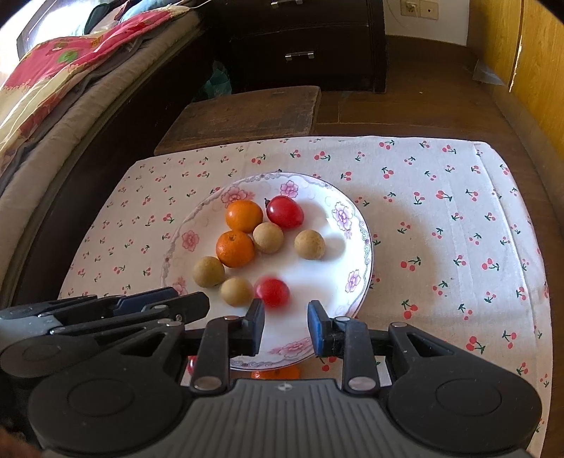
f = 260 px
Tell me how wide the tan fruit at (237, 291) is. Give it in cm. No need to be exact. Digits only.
3
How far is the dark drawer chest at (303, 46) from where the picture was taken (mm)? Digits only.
641
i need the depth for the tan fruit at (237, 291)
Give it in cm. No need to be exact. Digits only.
20
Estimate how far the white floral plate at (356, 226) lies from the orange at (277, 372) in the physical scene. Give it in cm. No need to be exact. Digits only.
13
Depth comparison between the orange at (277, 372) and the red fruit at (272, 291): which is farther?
red fruit
